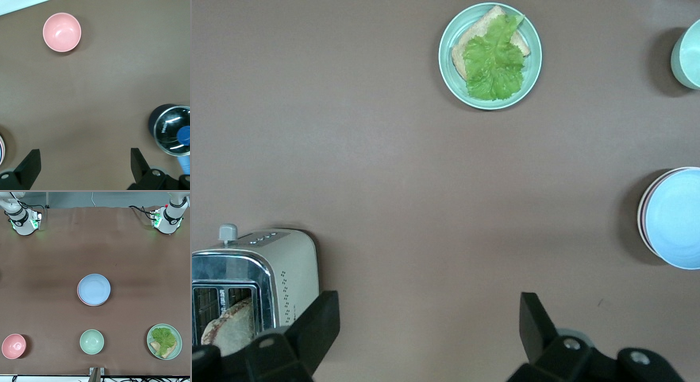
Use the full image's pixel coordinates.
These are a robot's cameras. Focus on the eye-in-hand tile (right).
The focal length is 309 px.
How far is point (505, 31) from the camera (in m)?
0.577
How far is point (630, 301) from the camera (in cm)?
66.1
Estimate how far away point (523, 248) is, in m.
0.644
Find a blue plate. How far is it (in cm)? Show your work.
Location: (675, 218)
Edges: (672, 174), (672, 264)
Span in the image = 264 - 174 = 90 px
Physical span ~ 18.3 cm
Depth = focal length * physical span / span in the image = 309 * 18.3 / 90 = 62.8 cm
